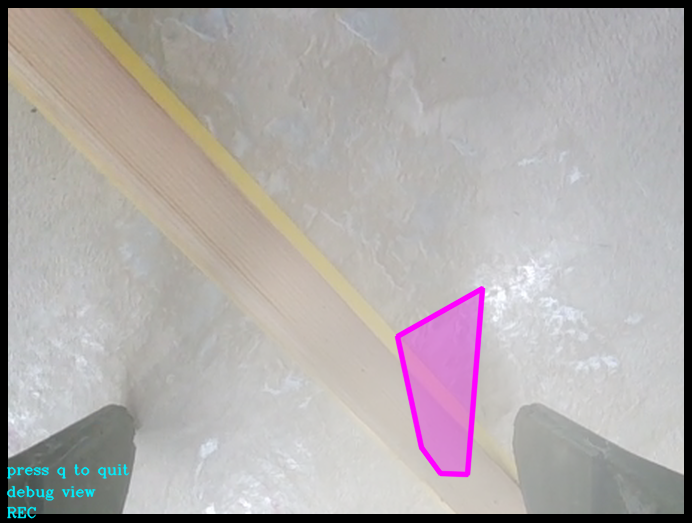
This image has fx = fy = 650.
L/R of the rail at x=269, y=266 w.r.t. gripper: left
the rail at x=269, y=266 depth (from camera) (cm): 13.5
